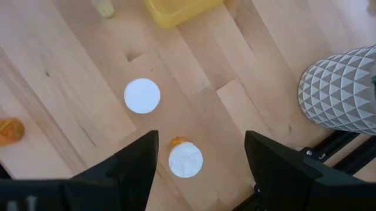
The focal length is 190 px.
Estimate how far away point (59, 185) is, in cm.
3.4
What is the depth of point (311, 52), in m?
0.347
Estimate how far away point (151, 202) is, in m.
0.303
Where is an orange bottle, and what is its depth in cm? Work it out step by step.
Pixel: (10, 130)
Opposite edges: (12, 117), (12, 143)
Size in pixels = 143 - 117 = 26 px
Real size ≈ 3.7 cm
Distance from the camera = focal length × real size / size in pixels = 190 × 3.7 / 26 = 27.0 cm
